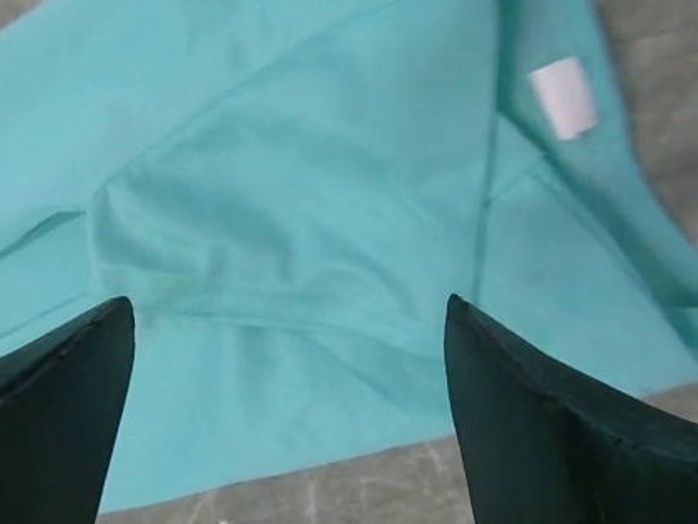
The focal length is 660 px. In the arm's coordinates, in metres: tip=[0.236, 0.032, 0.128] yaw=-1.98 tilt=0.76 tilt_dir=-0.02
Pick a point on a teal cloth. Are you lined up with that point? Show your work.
Teal cloth: pixel (271, 132)
Where the gripper would land if lowered vertically: (400, 227)
Error right in the picture ≈ -0.055 m
Error up in the picture ≈ 0.037 m
Picture right, in the arm's axes = (cos(yaw), sin(yaw)) = (cos(-1.98), sin(-1.98)) = (-0.398, -0.917)
Picture up, in the arm's axes = (-sin(yaw), cos(yaw)) = (0.917, -0.398)
Move = error right * picture right + error up * picture up = -0.055 * (-0.398, -0.917) + 0.037 * (0.917, -0.398) = (0.056, 0.036) m
Goal = tip + move = (0.236, 0.032) + (0.056, 0.036) = (0.292, 0.068) m
Length of the move = sqrt(0.056^2 + 0.036^2) = 0.067 m
Lined up (within 0.02 m)? 0.067 >= 0.02, so no
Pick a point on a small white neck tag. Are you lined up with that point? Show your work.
Small white neck tag: pixel (564, 87)
Where the gripper would land if lowered vertically: (400, 227)
Error right in the picture ≈ 0.058 m
Error up in the picture ≈ 0.053 m
Picture right, in the arm's axes = (cos(yaw), sin(yaw)) = (cos(-1.98), sin(-1.98)) = (-0.398, -0.917)
Picture up, in the arm's axes = (-sin(yaw), cos(yaw)) = (0.917, -0.398)
Move = error right * picture right + error up * picture up = 0.058 * (-0.398, -0.917) + 0.053 * (0.917, -0.398) = (0.026, -0.074) m
Goal = tip + move = (0.236, 0.032) + (0.026, -0.074) = (0.262, -0.042) m
Length of the move = sqrt(0.026^2 + (-0.074)^2) = 0.078 m
Lined up (within 0.02 m)? 0.078 >= 0.02, so no
